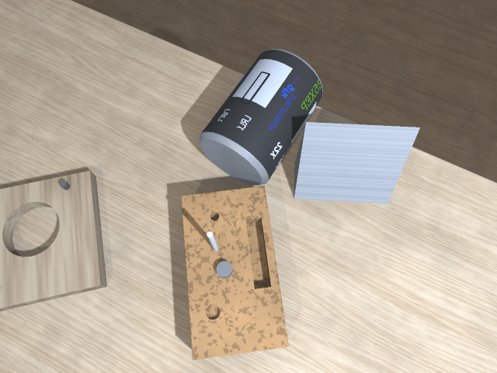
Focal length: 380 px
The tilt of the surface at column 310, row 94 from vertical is 34°.
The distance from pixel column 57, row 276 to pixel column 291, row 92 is 0.26 m.
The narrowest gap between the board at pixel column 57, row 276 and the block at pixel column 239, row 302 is 0.08 m.
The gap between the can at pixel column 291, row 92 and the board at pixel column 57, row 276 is 0.11 m.
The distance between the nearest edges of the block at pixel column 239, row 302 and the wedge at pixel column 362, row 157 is 0.03 m.
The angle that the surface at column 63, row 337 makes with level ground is 0°.
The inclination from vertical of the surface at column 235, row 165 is 0°.
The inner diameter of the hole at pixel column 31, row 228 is 0.05 m.
